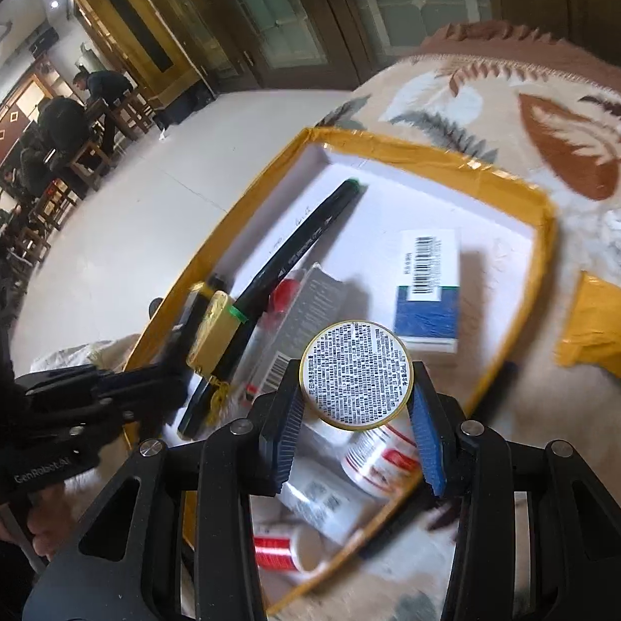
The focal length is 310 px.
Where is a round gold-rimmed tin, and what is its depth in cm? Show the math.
Location: (357, 374)
Edges: (340, 321), (371, 429)
Span in the image = √((371 - 340)² + (429 - 321)²) = 112 px
Real span ≈ 4.1 cm
Distance from the camera = focal length × real span / span in the image = 310 × 4.1 / 112 = 11.3 cm
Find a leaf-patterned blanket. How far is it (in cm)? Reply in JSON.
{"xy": [585, 134], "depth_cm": 18.0}
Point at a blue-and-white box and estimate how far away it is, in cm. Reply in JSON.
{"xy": [426, 295], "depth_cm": 16.3}
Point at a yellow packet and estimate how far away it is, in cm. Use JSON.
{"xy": [615, 340], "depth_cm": 12.1}
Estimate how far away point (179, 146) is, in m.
1.653
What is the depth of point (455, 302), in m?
0.157
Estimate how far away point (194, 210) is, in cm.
118.8
